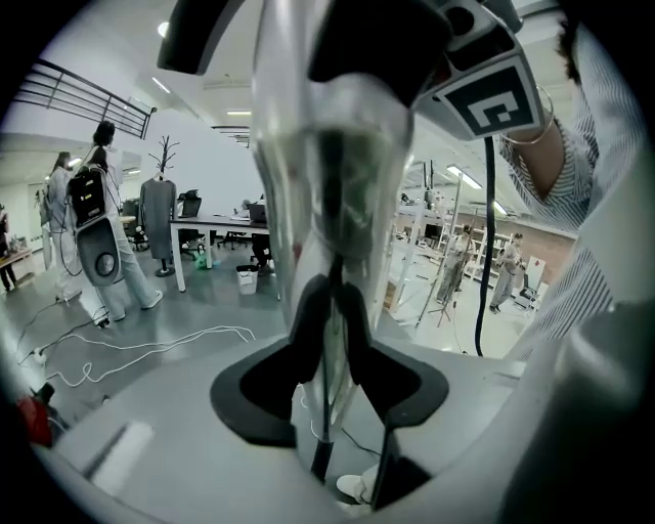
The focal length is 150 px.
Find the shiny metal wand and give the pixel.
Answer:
(328,154)

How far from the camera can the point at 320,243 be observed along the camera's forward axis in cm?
6.2
